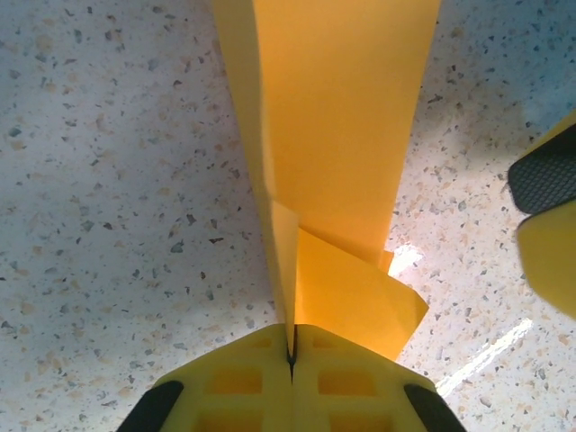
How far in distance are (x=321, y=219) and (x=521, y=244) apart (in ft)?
0.196

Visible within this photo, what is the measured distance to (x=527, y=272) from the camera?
0.069 metres

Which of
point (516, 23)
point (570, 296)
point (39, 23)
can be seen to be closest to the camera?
point (570, 296)

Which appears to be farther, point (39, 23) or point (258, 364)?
point (39, 23)

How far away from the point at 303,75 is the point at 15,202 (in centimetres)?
9.2

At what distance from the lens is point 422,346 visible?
13.0cm

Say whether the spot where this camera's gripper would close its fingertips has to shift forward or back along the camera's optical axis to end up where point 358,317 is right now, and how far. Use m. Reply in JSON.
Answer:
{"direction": "forward", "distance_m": 0.028}

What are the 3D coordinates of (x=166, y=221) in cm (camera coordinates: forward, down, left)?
(10.7, 0.2, 3.7)

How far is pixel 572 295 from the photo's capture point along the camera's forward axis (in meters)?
0.061

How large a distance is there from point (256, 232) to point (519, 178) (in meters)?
0.080

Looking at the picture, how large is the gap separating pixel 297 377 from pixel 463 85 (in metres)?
0.109

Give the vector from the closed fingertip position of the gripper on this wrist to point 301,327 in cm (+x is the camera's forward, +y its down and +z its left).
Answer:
(-0.7, -0.7, -0.2)

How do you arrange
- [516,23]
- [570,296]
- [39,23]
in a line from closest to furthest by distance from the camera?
[570,296]
[39,23]
[516,23]

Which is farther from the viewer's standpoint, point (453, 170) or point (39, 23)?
point (453, 170)

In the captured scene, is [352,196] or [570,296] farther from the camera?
[352,196]

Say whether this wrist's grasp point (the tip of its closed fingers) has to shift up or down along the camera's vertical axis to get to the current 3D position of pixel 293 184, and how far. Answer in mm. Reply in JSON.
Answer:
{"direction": "up", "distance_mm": 44}

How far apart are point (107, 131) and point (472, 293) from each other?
136 mm

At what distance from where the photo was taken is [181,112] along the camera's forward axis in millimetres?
104

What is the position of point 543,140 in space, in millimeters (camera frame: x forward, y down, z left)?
(101, -22, -74)

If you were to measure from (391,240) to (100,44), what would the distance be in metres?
0.108

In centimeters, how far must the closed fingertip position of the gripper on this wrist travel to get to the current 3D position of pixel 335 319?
3.1

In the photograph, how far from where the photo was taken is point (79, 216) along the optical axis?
0.103 m

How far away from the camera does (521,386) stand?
0.141 metres

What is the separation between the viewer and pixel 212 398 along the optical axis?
5.8 cm

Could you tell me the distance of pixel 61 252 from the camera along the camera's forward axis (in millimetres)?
103

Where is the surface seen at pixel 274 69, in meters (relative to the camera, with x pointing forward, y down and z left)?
(0.107, -0.044, 0.004)

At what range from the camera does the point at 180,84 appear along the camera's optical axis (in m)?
0.103
